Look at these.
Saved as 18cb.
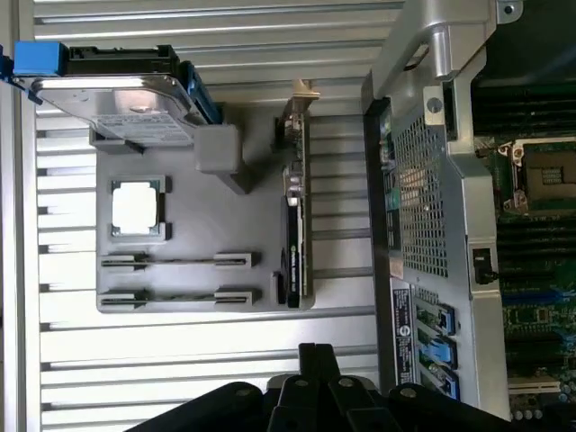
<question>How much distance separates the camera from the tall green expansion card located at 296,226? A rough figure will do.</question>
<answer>The depth is 283 mm.</answer>
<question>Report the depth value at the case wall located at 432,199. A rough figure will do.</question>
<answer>Estimated at 239 mm.</answer>
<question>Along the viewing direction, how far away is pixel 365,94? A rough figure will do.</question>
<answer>345 mm from the camera.</answer>
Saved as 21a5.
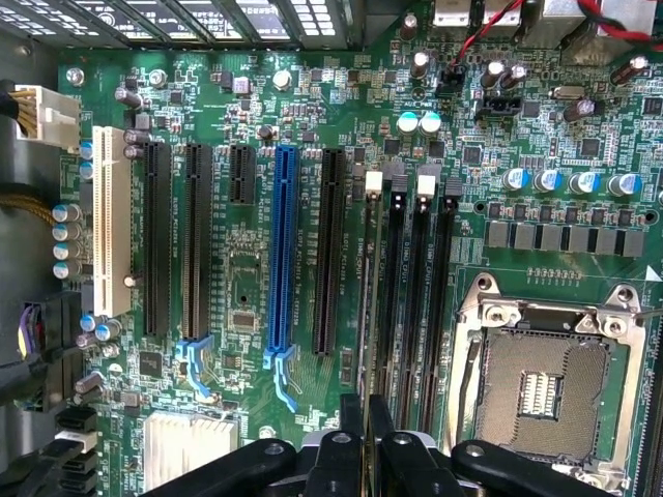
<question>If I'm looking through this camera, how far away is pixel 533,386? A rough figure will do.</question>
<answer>I'd say 178 mm.</answer>
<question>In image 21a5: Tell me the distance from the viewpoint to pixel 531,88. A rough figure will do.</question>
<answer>Roughly 166 mm.</answer>
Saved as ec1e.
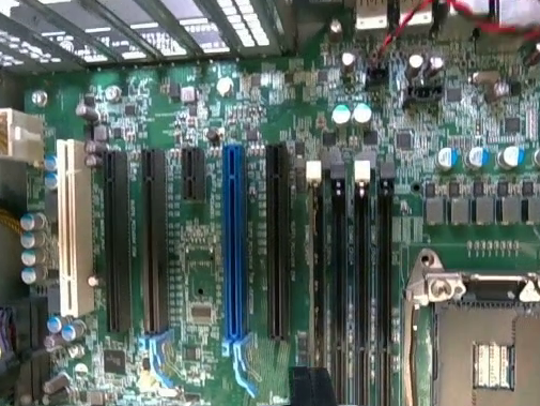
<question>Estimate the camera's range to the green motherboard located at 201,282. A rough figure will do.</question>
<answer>Its depth is about 209 mm.</answer>
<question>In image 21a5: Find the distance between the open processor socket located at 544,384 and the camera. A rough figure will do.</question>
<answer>Roughly 177 mm.</answer>
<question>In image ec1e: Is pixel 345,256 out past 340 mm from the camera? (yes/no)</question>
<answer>No</answer>
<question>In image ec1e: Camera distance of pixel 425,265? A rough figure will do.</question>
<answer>Approximately 189 mm.</answer>
